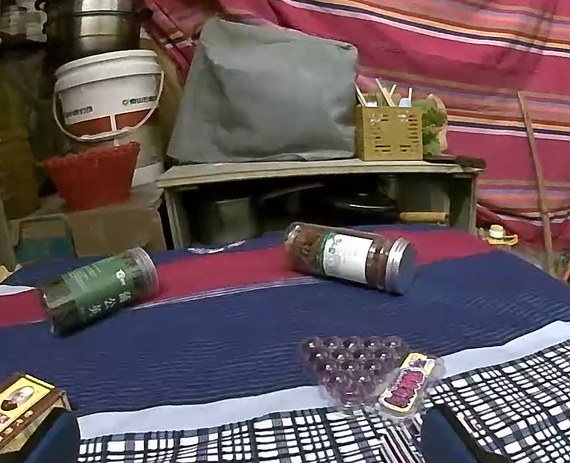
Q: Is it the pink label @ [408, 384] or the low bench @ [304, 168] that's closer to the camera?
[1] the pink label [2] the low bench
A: 1
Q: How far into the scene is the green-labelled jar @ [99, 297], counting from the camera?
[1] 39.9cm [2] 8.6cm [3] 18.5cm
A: 1
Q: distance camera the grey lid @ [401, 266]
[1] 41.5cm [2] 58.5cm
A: 1
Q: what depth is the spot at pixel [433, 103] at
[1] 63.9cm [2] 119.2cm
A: 2
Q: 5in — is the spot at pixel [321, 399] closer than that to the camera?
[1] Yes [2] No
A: 2
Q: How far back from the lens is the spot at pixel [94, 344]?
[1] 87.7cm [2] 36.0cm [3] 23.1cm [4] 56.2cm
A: 2
